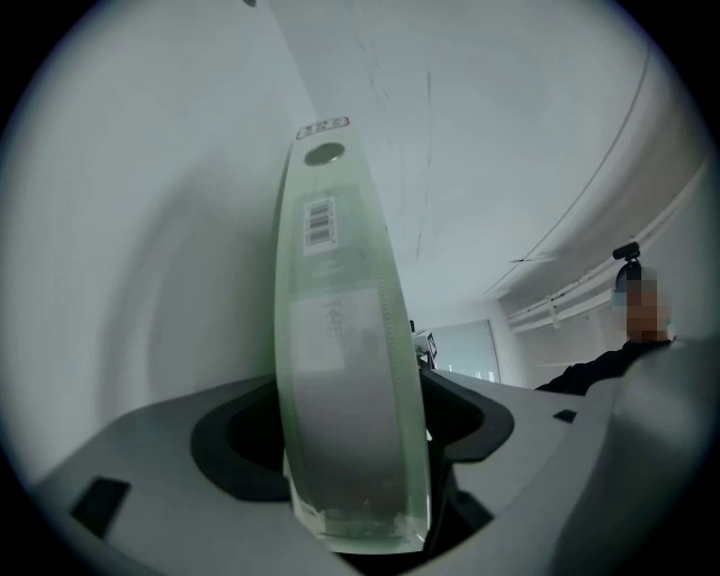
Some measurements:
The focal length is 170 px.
Camera-to-surface at (473, 306) range?
1: 1.1 meters 2: 2.3 meters
2: 2.3 meters
Can you estimate how far the surface at (473, 306) is from the surface at (509, 303)?
1: 0.4 meters 2: 0.6 meters
2: 0.6 meters
Tell me which of the surface at (482, 321) and the surface at (432, 269) is more distant from the lens.
1: the surface at (482, 321) 2: the surface at (432, 269)
1: the surface at (482, 321)
How far do you reckon the surface at (482, 321) is from the surface at (414, 203)?
1: 3.3 meters 2: 4.6 meters 3: 2.3 meters
3: 2.3 meters
How far is the surface at (413, 249) from me, looking through this camera?
1: 1.0 meters 2: 2.2 meters
1: 1.0 meters
depth of the surface at (408, 199)
1: 0.7 meters 2: 1.0 meters
1: 0.7 meters
Camera-to-surface at (414, 203) range?
1: 0.4 meters 2: 0.7 meters
2: 0.7 meters
